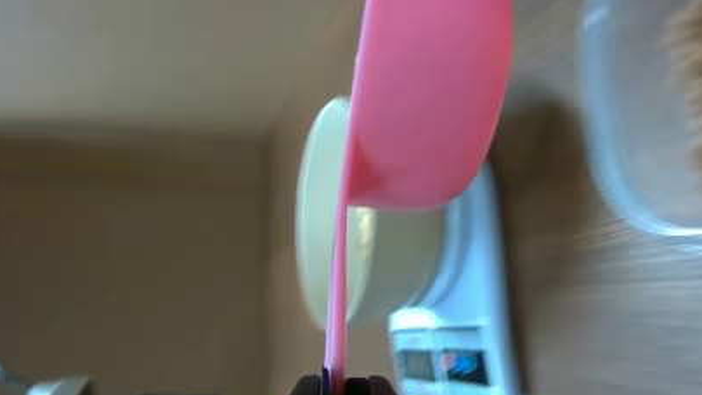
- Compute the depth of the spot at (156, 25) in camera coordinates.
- Approximately 76.6 centimeters.
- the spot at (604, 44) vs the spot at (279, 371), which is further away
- The spot at (279, 371).
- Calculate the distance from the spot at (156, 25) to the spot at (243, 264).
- Approximately 54.7 centimeters.
